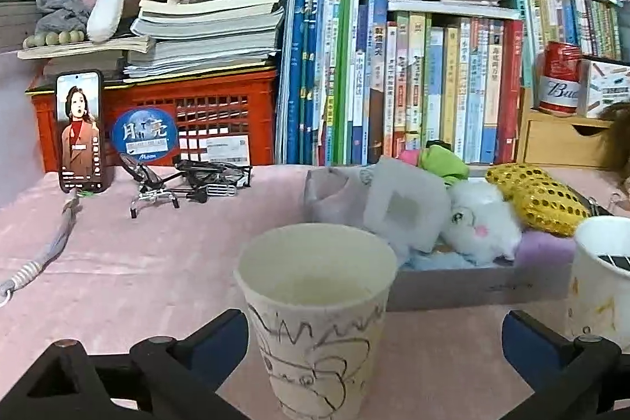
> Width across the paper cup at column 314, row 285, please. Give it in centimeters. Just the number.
6.2
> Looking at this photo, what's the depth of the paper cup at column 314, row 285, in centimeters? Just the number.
22.1
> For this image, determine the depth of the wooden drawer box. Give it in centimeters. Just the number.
64.2
